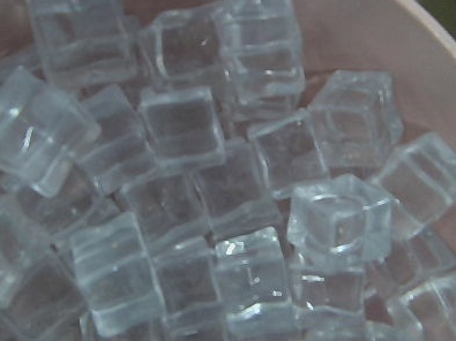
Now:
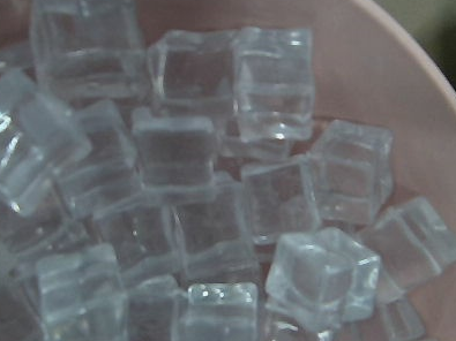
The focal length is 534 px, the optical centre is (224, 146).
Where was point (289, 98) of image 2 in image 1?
[279, 56]
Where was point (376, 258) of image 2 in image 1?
[389, 198]
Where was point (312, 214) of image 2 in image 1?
[321, 164]
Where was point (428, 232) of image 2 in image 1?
[441, 166]
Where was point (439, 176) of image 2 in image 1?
[442, 110]
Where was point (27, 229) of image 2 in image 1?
[63, 211]
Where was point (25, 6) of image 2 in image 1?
[24, 11]
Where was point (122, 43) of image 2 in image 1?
[116, 30]
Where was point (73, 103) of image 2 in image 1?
[83, 92]
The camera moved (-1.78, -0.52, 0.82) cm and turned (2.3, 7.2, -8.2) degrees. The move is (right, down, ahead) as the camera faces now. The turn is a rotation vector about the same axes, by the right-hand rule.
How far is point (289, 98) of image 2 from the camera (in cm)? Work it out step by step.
Same point in image 1: (279, 56)
Lens distortion: small
Without the rotation = (279, 56) rotated by (-2.3, -7.2, 8.2) degrees = (222, 82)
Disparity in x = 222 − 289 = -67 px
Pixels from centre = 222 − 224 = -2 px
Depth = (focal length × move right − pixels from centre × move ahead) / disparity = (534 × (-1.78) − (-2) × 0.82) / (-67) = (-950.52 − (-1.64)) / (-67) = -948.88 / (-67) = 14.2 cm
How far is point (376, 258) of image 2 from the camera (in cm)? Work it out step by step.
Same point in image 1: (389, 198)
Lens distortion: small
Without the rotation = (389, 198) rotated by (-2.3, -7.2, 8.2) degrees = (308, 236)
Disparity in x = 308 − 376 = -68 px
Pixels from centre = 308 − 224 = 84 px
Depth = (focal length × move right − pixels from centre × move ahead) / disparity = (534 × (-1.78) − 84 × 0.82) / (-68) = (-950.52 − 68.88) / (-68) = -1019.4 / (-68) = 15.0 cm
